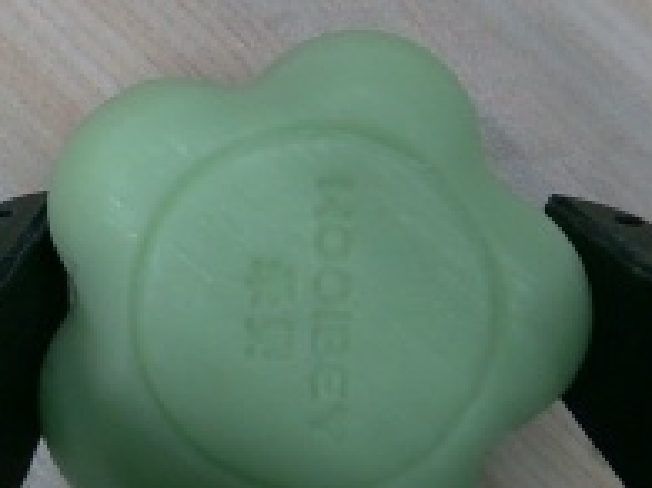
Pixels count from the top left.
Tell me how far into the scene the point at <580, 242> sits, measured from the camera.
9.0 centimeters.
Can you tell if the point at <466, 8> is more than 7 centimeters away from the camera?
Yes.
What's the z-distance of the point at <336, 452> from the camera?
7.0 centimeters.
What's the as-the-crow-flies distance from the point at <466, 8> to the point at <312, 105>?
6.0 centimeters.
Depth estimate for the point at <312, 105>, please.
7.0 centimeters.
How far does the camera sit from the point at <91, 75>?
10.8 centimeters.
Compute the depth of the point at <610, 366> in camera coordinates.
8.7 centimeters.
